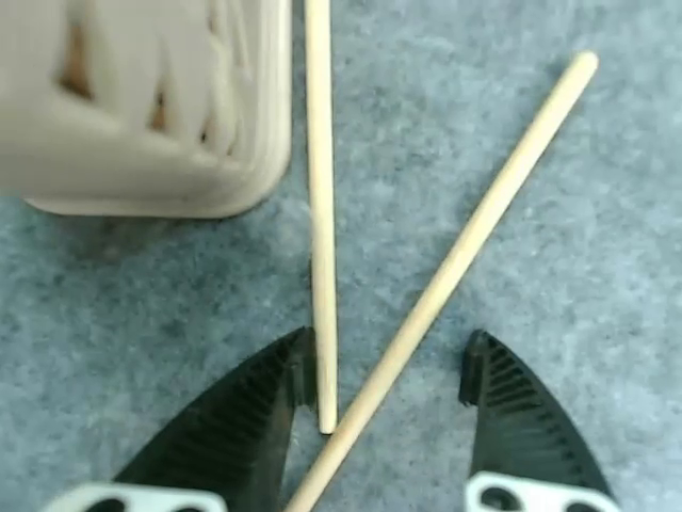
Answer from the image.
pixel (x=199, y=467) distance from viewpoint = 84 mm.
closer to viewer pixel (x=134, y=430) vs pixel (x=647, y=201) = Pixel (x=647, y=201).
pixel (x=187, y=337) distance to camera = 148 mm.
pixel (x=95, y=465) distance to camera = 155 mm.
Euclidean distance pixel (x=613, y=440) to pixel (x=647, y=201) = 69 mm.
lens-to-pixel (x=613, y=440) distance = 139 mm.
